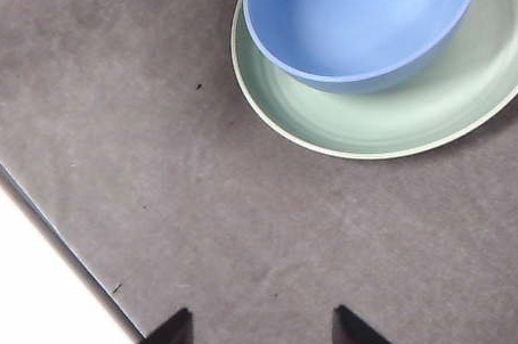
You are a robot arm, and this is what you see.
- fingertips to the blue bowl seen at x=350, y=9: 6.2 cm to the right / 6.7 cm up / 27.2 cm forward
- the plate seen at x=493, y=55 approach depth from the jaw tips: 21.9 cm
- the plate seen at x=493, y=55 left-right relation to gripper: right
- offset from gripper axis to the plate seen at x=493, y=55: 14.1 cm to the right / 4.1 cm up
